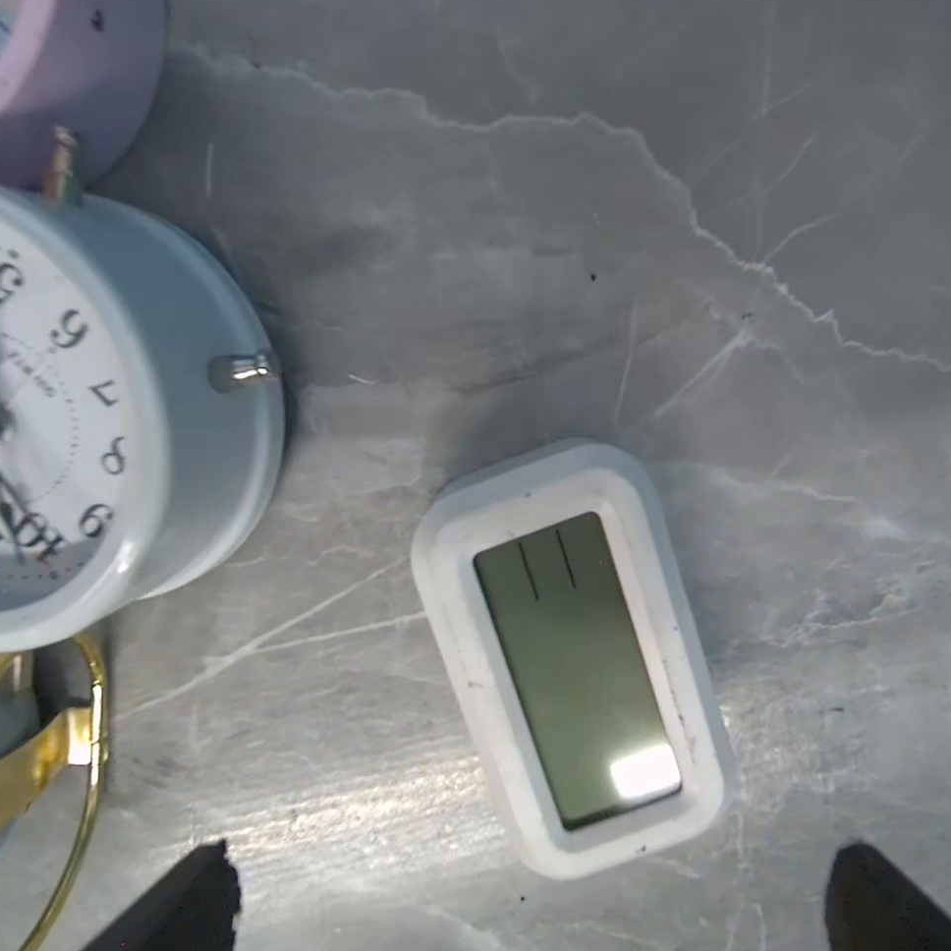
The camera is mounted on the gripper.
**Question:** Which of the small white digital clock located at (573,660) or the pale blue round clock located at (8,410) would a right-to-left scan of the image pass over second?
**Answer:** the pale blue round clock

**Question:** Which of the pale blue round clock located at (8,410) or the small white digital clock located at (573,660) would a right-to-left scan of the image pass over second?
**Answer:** the pale blue round clock

